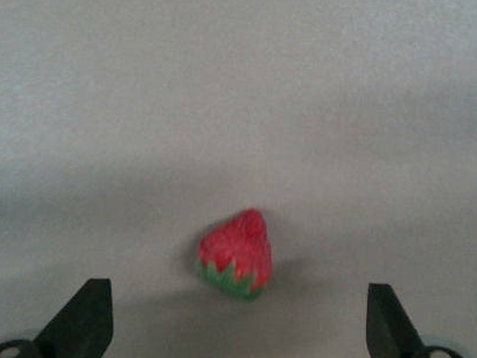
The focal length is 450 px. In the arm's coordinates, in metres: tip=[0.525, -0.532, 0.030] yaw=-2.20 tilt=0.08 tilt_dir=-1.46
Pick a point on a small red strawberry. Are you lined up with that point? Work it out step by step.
Small red strawberry: at (235, 261)
Where the gripper would land: (240, 292)
Offset right in the image ~ -0.001 m
Offset up in the image ~ 0.014 m
Image right, in the arm's axes = (cos(yaw), sin(yaw)) = (cos(-2.20), sin(-2.20)) = (-0.589, -0.808)
Image up, in the arm's axes = (-sin(yaw), cos(yaw)) = (0.808, -0.589)
Move = offset right * image right + offset up * image up = -0.001 * (-0.589, -0.808) + 0.014 * (0.808, -0.589) = (0.012, -0.007) m
Goal = tip + move = (0.525, -0.532) + (0.012, -0.007) = (0.537, -0.539) m
Length of the move = sqrt(0.012**2 + (-0.007)**2) = 0.014 m
Lined up (within 0.02 m)? 0.014 < 0.02, so yes
